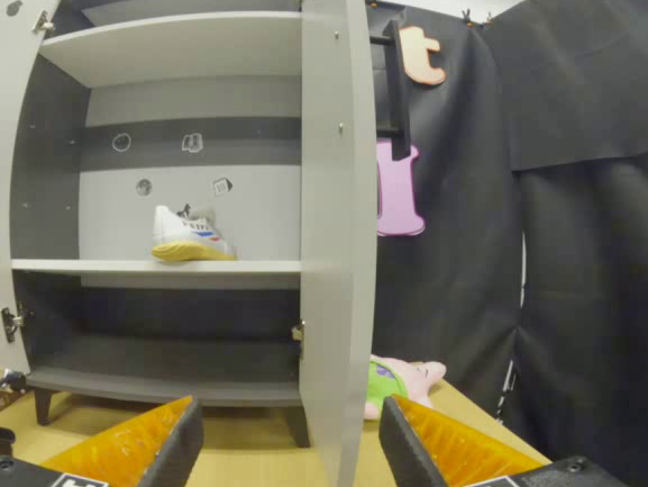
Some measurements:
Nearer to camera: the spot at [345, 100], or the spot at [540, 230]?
spot at [345, 100]
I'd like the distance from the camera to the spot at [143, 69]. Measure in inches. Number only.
24.7
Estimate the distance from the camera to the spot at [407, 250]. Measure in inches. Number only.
41.6
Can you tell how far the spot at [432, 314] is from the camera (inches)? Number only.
42.6
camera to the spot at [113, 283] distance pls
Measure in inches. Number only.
26.5
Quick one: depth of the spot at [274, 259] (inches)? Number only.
30.1
